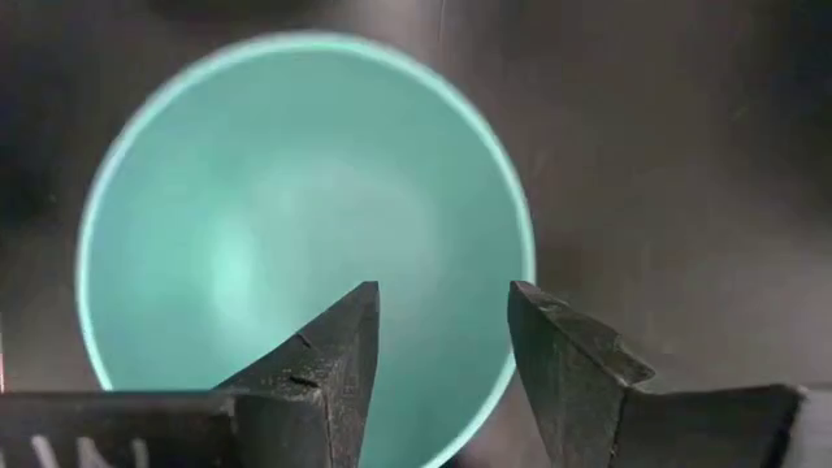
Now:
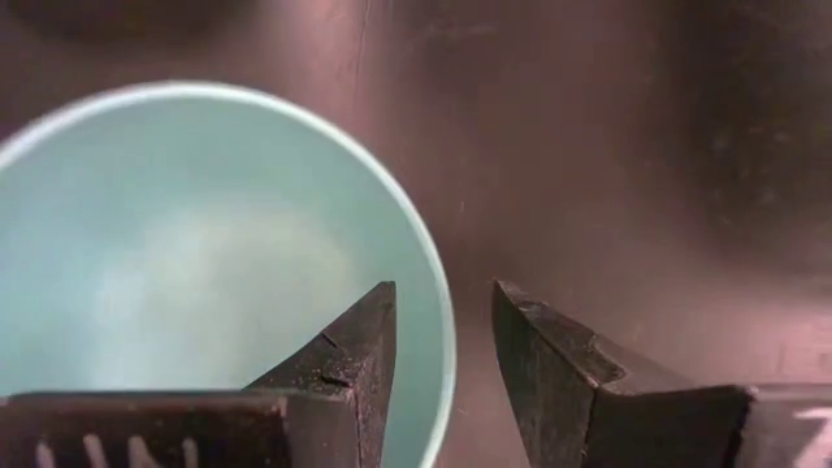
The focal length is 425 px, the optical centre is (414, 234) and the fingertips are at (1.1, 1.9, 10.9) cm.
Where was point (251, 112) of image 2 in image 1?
[347, 63]
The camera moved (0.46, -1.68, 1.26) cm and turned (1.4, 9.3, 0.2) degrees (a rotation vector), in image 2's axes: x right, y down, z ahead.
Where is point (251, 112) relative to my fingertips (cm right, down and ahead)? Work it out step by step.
Match in image 1: (347, 63)
Lens distortion: small
With the camera's turn undone = (347, 63) rotated by (-1.4, -9.3, -0.2) degrees = (274, 69)
Disparity in y = 69 - 112 = -43 px
Pixels from centre = 69 - 234 = -165 px
Depth = (focal length * move down - pixels from centre * move ahead) / disparity = (425 * (-1.68) - (-165) * 1.26) / (-43) = (-714 - (-207.9)) / (-43) = -506.1 / (-43) = 11.8 cm
Right of the camera = (x - centre x) * depth / focal length = (251 - 414) * 11.8 / 425 = -4.5 cm
Down from the camera = (y - centre y) * depth / focal length = (112 - 234) * 11.8 / 425 = -3.4 cm
Offset = (right, down, depth) - fingertips = (-4.5, -3.4, 11.8) - (1.1, 1.9, 10.9) = (-5.6, -5.3, 0.9) cm
Between the fingers? no
